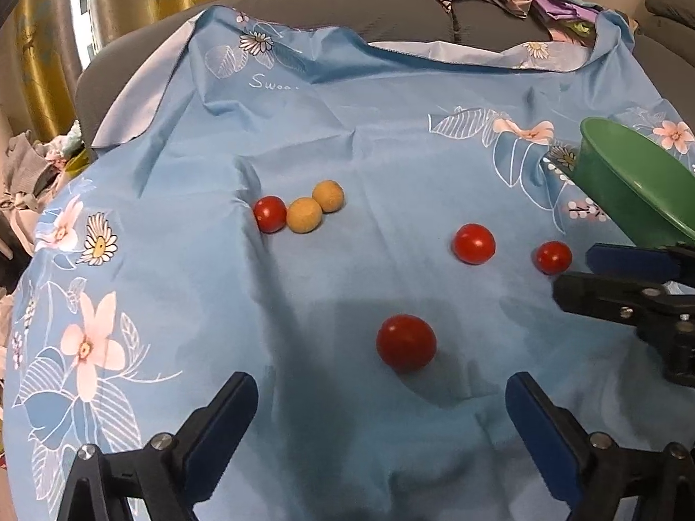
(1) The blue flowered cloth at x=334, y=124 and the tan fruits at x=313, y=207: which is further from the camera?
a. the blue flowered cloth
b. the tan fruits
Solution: a
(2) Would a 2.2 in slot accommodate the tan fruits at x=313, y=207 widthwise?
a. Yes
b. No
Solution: a
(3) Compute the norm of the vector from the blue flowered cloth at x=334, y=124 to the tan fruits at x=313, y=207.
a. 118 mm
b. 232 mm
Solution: a
